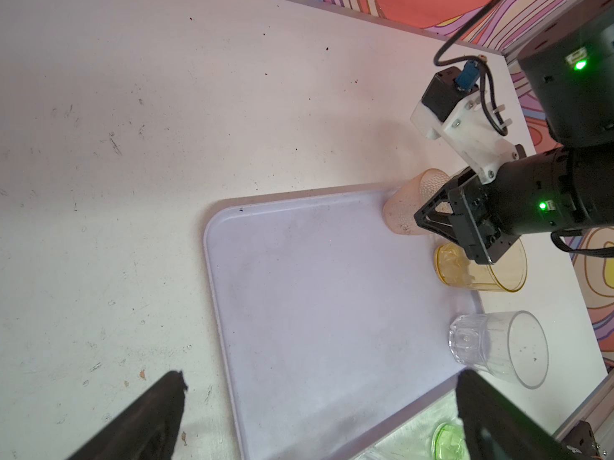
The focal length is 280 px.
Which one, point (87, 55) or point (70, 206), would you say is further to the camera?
point (87, 55)

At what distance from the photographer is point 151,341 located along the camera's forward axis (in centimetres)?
25.6

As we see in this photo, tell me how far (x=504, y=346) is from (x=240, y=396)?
0.30 m

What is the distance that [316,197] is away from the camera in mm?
342

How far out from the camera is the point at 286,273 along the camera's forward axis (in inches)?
12.45

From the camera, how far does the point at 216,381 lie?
269 mm

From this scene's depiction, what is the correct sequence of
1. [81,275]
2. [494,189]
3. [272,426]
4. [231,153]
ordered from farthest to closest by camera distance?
[231,153] > [272,426] > [81,275] > [494,189]

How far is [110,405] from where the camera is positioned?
0.775ft

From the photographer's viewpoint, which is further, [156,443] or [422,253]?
[422,253]

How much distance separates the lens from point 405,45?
0.50 metres

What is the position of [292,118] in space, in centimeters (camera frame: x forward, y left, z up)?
(36.5, 1.7, 13.6)

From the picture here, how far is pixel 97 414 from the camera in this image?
0.23 m

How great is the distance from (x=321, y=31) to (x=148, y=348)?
439 millimetres

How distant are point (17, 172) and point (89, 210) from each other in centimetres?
5.7

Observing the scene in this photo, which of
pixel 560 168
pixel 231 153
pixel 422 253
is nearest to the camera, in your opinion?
pixel 560 168

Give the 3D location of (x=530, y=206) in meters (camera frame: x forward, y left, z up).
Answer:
(0.197, -0.163, 0.016)

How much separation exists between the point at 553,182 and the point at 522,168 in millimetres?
27

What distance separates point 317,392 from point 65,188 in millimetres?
300

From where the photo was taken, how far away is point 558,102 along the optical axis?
0.15 m

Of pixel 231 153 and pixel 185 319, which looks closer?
pixel 185 319

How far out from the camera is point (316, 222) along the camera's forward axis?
34.5 centimetres

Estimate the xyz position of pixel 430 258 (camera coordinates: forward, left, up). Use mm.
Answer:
(411, -185, -40)

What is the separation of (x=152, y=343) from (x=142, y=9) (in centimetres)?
32.7
